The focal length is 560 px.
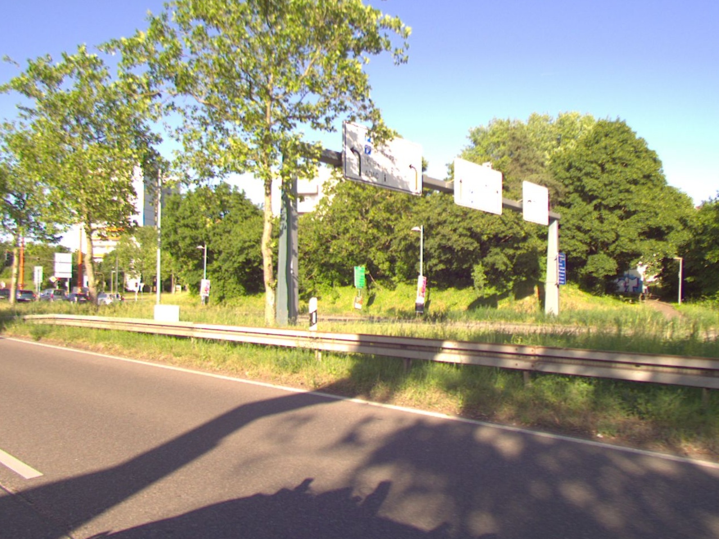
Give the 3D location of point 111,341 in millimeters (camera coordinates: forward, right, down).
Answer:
(13643, -5925, 1677)

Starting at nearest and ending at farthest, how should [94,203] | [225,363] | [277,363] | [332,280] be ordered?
[277,363]
[225,363]
[94,203]
[332,280]

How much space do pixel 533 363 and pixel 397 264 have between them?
3944cm

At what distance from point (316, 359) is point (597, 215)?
33.2 meters

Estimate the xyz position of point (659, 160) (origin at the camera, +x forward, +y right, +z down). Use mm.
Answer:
(40593, 22018, -7775)

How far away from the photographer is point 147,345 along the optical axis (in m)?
12.8

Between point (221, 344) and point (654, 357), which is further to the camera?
point (221, 344)

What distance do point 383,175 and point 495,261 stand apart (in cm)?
1861

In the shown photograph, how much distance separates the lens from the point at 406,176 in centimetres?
2200

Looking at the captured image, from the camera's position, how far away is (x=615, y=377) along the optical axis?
245 inches

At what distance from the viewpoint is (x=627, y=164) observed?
1499 inches

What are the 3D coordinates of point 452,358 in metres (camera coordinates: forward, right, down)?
(7.67, 1.29, 1.20)

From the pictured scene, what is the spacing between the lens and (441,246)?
126ft

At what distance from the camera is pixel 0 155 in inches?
1327

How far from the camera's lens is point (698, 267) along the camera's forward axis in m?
38.5

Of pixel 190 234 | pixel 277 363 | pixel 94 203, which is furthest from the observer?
pixel 190 234

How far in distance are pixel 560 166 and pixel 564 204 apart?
620cm

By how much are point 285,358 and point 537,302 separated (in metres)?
31.6

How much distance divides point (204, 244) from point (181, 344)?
46862 millimetres

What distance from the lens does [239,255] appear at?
54544mm

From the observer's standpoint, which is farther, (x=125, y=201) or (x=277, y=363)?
(x=125, y=201)

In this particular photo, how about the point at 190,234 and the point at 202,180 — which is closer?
the point at 202,180

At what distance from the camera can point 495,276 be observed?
138 feet
